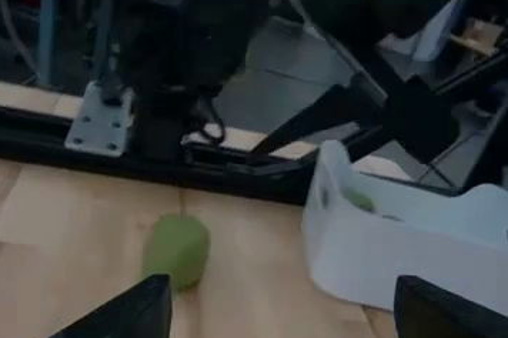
Moving forward 50 centimeters along where it's aimed, does the hand stay short of the white basket located at (437,237)?
=> No.
left or right for the green fruit located at (177,248)
=> Left, no doubt.
How far does the hand need to go straight ahead to be even with the green fruit located at (177,248)?
=> Roughly 18.6 centimeters ahead of the tips.
Is the white basket located at (437,237) leftward or rightward of the gripper?
=> Should be right.
